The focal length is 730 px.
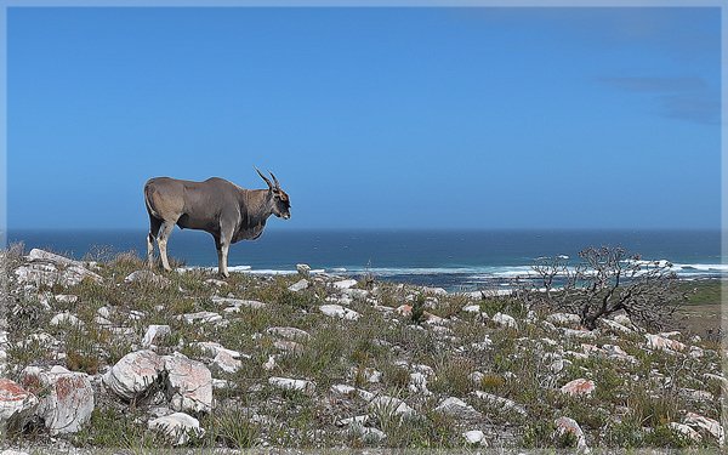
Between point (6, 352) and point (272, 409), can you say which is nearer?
point (272, 409)

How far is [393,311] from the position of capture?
42.8 ft

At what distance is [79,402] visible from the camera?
636 centimetres

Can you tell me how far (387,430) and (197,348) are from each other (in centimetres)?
308

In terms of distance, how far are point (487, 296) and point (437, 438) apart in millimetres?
9500

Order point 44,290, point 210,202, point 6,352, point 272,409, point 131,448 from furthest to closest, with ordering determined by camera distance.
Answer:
point 210,202, point 44,290, point 6,352, point 272,409, point 131,448

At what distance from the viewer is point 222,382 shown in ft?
24.9

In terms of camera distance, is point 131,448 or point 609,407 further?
point 609,407

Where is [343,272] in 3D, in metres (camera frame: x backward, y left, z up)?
(-19.75, 0.54, -1.22)

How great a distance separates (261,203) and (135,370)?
1088 cm

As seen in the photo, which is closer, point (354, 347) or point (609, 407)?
point (609, 407)

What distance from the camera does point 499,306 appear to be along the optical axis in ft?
47.8

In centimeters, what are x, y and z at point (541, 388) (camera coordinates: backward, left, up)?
(-827, -202, -184)

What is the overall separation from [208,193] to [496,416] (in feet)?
35.3

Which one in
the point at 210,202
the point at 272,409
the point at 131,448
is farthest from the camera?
the point at 210,202

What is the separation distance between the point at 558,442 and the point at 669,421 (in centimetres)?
155

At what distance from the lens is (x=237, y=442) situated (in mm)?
6152

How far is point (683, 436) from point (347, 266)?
68784 millimetres

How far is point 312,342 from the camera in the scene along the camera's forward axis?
9.30 metres

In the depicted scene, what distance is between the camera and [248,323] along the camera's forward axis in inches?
414

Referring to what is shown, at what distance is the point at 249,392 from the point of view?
7438 millimetres

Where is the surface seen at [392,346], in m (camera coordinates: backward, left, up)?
(-10.12, -0.40, -1.66)

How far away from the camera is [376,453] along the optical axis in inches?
243
